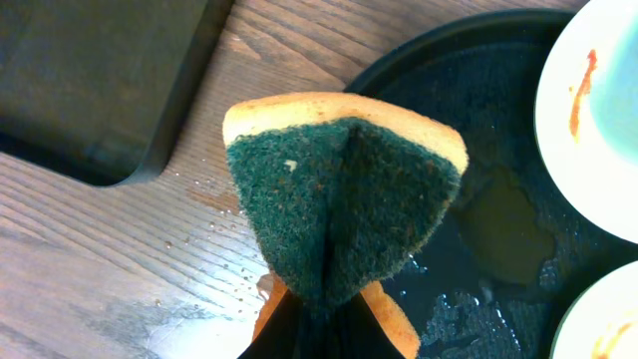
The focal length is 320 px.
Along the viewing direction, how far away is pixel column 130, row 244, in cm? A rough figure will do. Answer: 23
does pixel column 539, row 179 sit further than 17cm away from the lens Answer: yes
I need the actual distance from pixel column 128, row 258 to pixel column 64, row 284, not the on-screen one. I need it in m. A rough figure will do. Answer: 0.05
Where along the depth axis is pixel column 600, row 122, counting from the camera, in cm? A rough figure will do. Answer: 23
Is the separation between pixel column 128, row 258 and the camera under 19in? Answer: yes
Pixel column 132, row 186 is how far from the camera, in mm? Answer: 235
